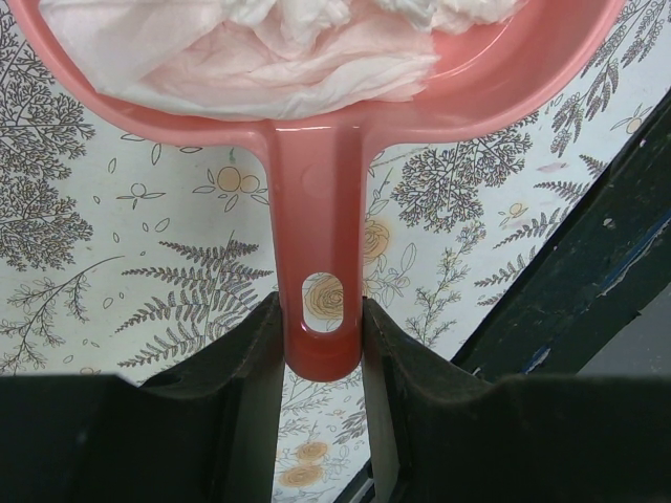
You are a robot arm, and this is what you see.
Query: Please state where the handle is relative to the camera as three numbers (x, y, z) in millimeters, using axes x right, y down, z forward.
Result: (-3, -22, 109)
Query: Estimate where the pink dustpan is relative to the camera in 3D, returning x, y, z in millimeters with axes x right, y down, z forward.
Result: (45, -47, 106)
